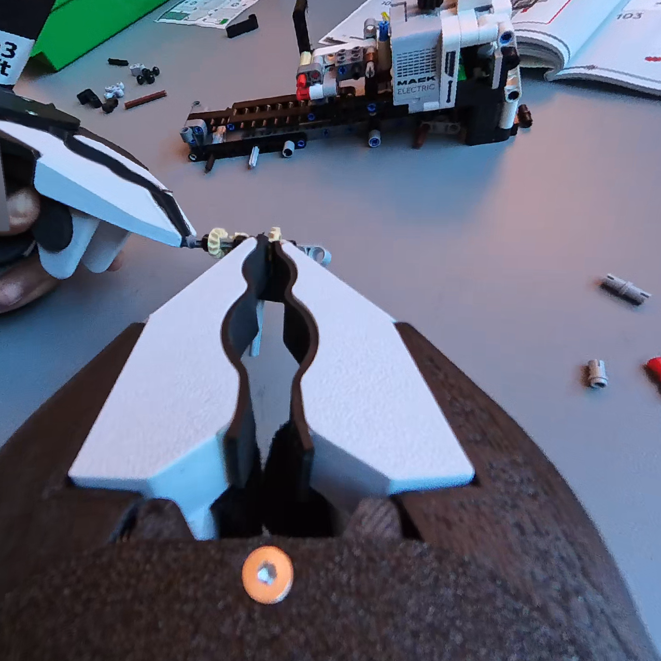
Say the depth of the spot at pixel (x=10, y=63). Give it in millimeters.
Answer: 192
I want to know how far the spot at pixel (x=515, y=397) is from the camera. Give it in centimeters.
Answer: 17.8
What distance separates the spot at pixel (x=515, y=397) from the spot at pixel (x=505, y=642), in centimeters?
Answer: 13.8
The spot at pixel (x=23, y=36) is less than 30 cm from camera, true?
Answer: yes
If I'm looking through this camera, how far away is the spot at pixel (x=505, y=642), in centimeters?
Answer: 5.1
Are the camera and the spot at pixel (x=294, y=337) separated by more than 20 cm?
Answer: no
